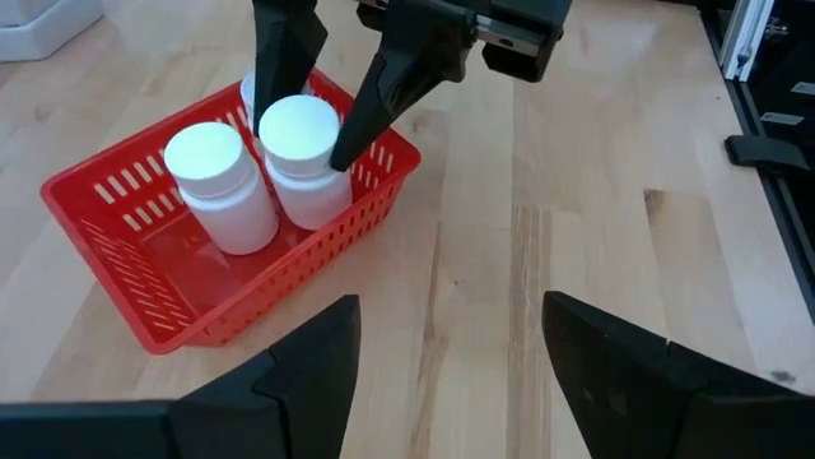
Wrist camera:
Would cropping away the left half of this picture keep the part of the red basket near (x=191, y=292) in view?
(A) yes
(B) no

B

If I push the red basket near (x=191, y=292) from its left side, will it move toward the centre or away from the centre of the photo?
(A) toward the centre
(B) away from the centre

A

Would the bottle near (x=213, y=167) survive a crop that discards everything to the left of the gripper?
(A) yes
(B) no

B

